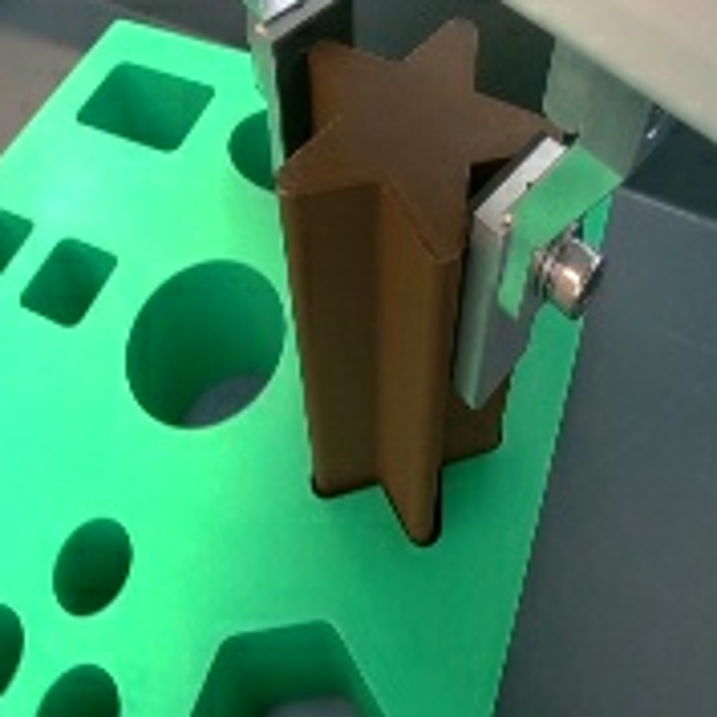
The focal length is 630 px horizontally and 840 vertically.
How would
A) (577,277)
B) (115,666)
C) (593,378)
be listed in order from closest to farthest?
(577,277)
(115,666)
(593,378)

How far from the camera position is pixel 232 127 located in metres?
0.26

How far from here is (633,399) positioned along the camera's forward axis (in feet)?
0.80

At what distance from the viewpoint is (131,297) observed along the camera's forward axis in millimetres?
218

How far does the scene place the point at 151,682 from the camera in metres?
0.16

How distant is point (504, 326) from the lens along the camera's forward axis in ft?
0.41

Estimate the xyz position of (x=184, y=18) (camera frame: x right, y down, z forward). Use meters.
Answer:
(-0.105, -0.154, 0.388)

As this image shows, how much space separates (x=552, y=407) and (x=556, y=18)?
0.12 metres

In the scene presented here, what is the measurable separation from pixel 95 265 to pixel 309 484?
0.377 ft

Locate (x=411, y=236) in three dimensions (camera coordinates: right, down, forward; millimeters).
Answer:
(10, -17, 116)

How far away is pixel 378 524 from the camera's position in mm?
173

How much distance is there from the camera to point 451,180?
12.1 centimetres

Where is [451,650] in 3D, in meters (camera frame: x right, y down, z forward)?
(0.023, 0.055, 0.156)

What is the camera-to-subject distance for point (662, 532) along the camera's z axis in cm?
21.9

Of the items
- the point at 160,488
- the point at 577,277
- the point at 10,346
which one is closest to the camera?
the point at 577,277

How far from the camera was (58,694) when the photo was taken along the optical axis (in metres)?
0.16

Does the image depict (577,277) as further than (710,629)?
No

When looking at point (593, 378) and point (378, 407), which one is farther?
point (593, 378)

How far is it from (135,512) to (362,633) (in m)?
0.07

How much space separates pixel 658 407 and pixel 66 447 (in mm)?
211

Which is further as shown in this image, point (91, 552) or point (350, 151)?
point (91, 552)

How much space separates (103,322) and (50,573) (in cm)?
6.7

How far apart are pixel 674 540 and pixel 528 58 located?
186 millimetres
